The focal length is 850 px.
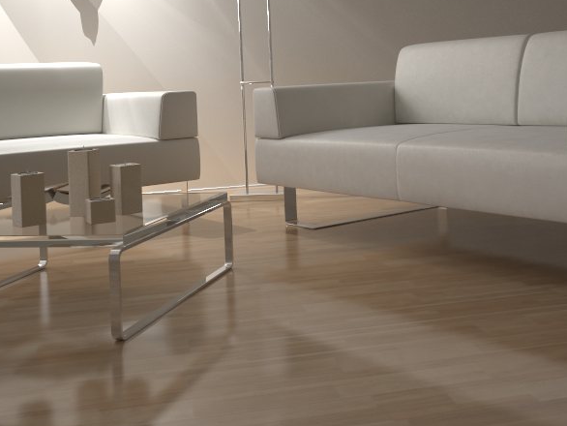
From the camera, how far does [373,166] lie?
9.45 ft

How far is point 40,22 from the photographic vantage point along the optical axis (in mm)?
4691

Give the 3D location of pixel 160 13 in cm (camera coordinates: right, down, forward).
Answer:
(-71, -113, 478)

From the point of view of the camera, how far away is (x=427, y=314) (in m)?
2.20

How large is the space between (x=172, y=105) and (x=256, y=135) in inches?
17.2

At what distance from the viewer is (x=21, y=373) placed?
1.97 meters

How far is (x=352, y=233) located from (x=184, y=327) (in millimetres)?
1239

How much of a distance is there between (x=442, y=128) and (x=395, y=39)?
207 centimetres

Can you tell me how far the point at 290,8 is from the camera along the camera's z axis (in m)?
4.89

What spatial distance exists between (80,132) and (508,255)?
2.20m

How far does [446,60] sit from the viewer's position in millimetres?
3421

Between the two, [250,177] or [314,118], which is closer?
[314,118]

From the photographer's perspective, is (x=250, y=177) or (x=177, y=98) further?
(x=250, y=177)

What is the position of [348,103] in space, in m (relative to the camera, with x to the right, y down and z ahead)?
(0.27, -0.46, 3.54)

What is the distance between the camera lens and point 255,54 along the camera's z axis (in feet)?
16.1

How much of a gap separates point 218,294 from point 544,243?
3.82 ft

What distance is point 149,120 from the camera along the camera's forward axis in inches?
147

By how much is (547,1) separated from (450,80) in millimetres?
2152

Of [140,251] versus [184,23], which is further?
[184,23]

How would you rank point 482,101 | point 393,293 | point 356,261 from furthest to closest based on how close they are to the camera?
point 482,101 > point 356,261 > point 393,293

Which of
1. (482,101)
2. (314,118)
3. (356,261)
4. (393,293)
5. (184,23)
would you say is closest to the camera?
(393,293)

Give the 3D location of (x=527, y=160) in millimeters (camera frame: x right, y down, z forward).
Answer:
(677, -142, 2327)

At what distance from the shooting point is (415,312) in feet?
7.29
